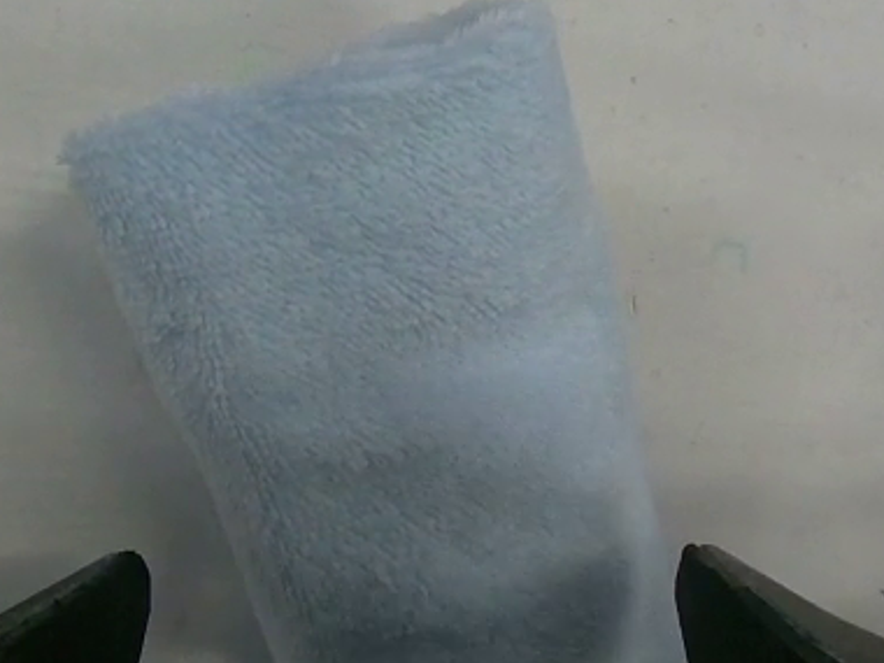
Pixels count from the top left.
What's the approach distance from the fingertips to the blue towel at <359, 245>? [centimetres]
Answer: About 2.0 cm.
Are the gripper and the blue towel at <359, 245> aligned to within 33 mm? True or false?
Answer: false
